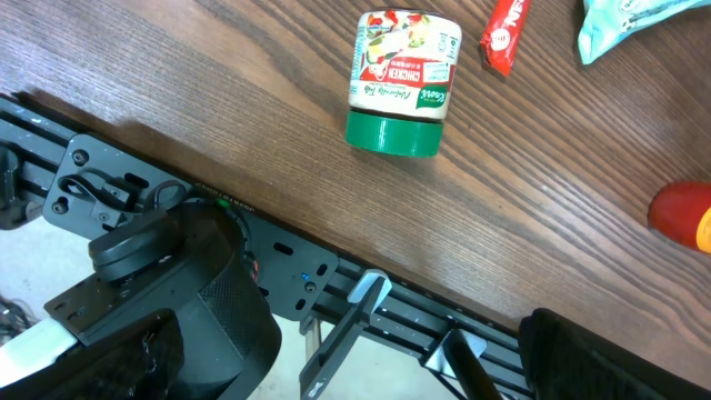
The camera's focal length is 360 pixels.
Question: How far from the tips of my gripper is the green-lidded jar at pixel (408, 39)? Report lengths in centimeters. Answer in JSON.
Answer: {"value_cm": 17.1}

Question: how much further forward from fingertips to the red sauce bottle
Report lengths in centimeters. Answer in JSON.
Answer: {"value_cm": 21.4}

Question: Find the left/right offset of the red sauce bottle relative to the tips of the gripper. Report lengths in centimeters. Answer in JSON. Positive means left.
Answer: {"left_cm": -29.1}

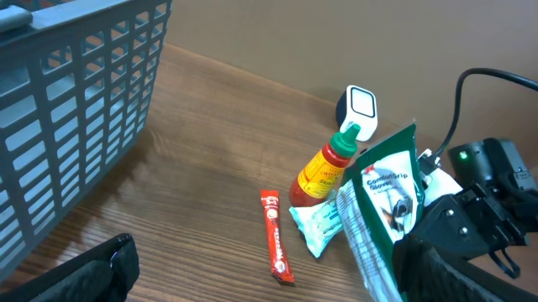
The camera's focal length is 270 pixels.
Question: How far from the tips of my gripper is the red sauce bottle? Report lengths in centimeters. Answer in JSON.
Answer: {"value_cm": 33.8}

